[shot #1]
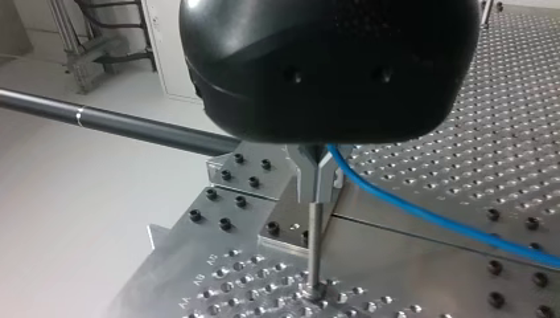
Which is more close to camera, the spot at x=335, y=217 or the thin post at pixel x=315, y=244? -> The thin post at pixel x=315, y=244.
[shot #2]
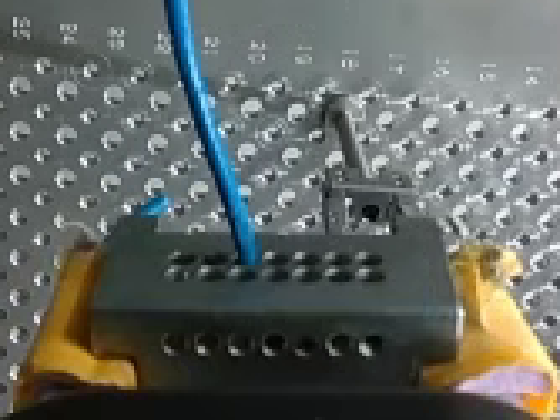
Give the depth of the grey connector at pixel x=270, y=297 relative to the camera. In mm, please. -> 120mm.
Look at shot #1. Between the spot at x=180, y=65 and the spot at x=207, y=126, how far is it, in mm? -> 320mm.
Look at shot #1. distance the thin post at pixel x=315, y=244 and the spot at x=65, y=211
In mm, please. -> 1383mm.
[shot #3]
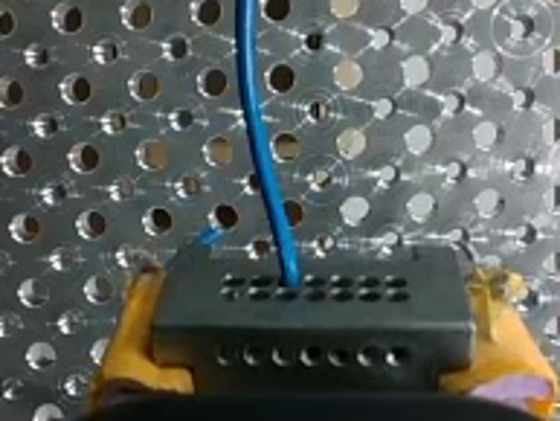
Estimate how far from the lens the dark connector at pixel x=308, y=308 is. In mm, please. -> 118mm.
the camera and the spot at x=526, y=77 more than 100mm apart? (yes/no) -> Yes.
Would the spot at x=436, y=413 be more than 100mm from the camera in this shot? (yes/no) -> No.
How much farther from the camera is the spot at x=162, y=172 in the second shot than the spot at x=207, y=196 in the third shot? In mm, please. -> 187mm.
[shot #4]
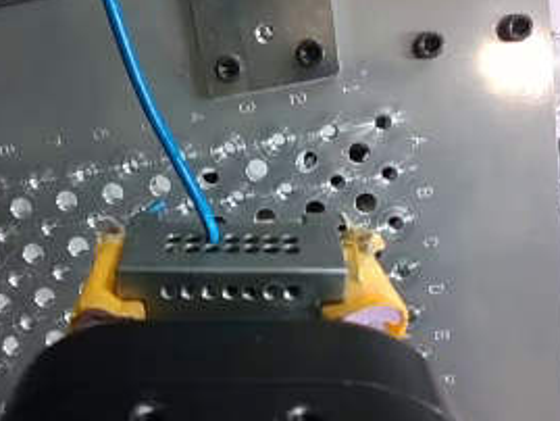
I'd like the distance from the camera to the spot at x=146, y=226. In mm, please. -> 128mm.
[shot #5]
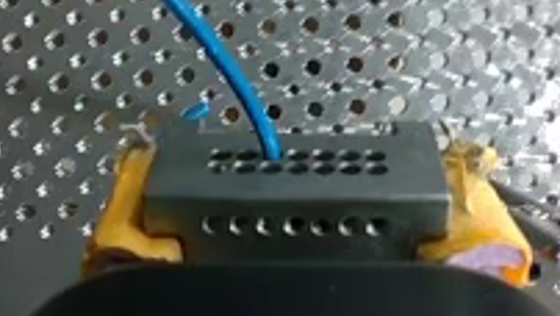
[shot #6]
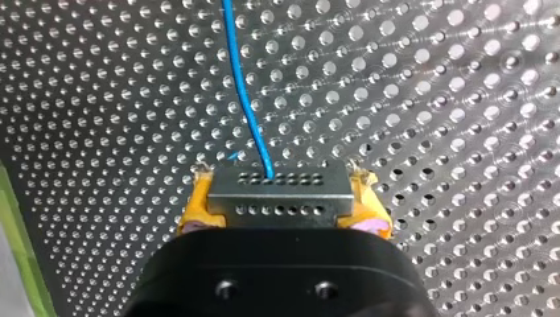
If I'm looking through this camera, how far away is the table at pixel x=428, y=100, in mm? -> 260mm.
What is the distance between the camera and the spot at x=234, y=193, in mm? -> 118mm.
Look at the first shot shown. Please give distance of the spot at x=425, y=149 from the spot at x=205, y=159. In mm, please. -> 1258mm.
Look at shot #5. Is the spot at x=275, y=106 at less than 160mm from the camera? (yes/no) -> No.
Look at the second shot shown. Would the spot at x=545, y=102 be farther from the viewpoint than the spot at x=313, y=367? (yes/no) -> Yes.
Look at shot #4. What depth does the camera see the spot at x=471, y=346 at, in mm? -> 262mm.
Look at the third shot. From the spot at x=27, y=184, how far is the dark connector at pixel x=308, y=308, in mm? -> 168mm.
